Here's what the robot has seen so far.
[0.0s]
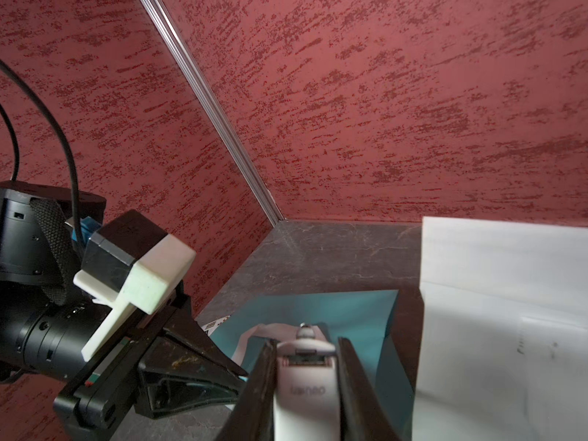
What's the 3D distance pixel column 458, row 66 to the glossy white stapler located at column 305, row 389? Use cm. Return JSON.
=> {"value_cm": 43.3}
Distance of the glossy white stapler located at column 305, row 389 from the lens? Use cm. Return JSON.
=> {"value_cm": 7.3}
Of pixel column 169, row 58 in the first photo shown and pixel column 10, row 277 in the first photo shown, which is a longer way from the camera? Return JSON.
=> {"value": "pixel column 169, row 58 in the first photo shown"}
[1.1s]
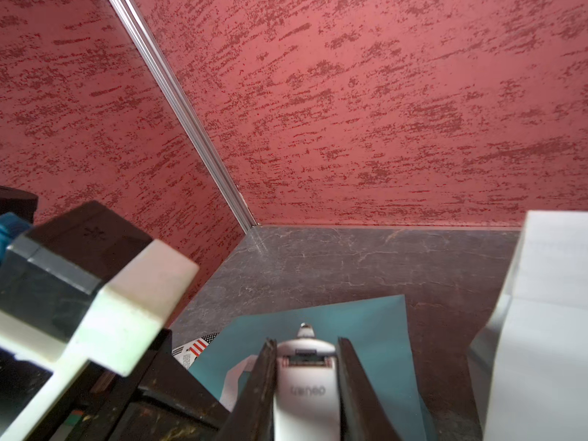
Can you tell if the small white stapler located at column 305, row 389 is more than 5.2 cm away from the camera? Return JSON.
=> {"value": true}
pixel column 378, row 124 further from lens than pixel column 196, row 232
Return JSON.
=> {"value": false}
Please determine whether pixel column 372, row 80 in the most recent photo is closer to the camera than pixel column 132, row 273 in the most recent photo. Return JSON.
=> {"value": false}
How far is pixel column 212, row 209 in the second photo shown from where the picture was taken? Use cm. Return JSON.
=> {"value_cm": 71.9}
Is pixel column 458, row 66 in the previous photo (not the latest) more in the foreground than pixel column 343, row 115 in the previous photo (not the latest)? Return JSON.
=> {"value": true}
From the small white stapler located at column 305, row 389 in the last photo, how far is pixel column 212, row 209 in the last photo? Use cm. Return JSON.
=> {"value_cm": 69.3}
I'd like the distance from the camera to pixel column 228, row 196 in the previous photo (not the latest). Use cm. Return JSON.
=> {"value_cm": 76.1}
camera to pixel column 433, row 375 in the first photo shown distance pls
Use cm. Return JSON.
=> {"value_cm": 16.9}
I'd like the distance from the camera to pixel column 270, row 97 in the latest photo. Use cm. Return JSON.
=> {"value_cm": 50.6}
